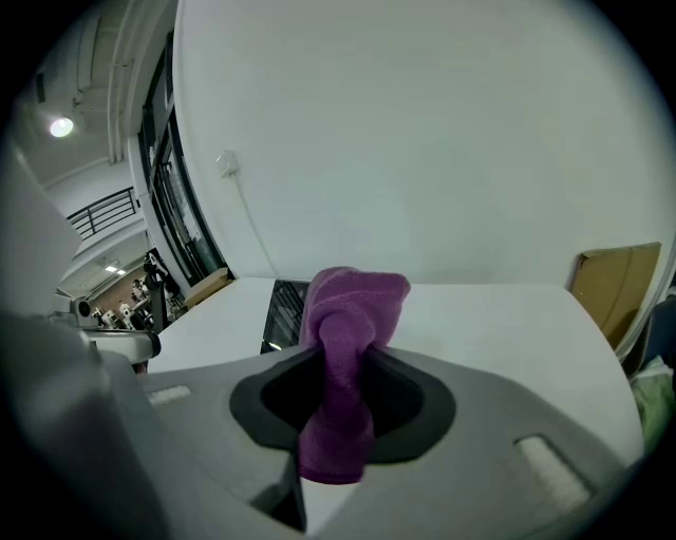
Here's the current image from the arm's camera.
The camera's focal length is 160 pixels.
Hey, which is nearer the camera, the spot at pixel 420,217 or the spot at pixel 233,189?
spot at pixel 420,217

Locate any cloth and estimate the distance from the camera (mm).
343,354, 92 millimeters

